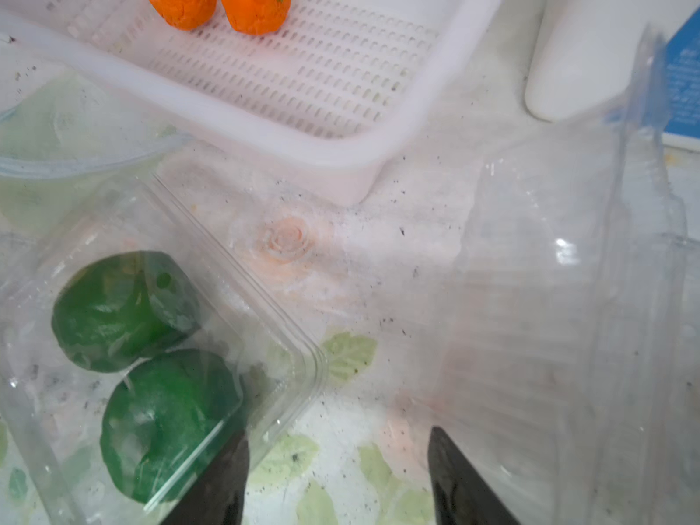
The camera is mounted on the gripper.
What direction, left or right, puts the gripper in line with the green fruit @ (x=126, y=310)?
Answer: left
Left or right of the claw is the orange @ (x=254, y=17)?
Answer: left
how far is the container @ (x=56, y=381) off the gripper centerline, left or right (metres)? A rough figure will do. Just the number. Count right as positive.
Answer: -0.21
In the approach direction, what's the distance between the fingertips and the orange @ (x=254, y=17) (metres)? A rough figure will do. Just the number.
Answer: 0.26
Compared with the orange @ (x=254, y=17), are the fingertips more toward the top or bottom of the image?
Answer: bottom
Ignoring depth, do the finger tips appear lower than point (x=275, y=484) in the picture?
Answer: no
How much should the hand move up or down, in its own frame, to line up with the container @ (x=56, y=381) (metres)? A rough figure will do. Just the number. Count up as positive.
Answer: -0.07
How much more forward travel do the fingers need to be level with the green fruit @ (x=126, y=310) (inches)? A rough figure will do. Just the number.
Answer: 3
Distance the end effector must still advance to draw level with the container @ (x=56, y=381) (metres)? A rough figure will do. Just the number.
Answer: 0.10
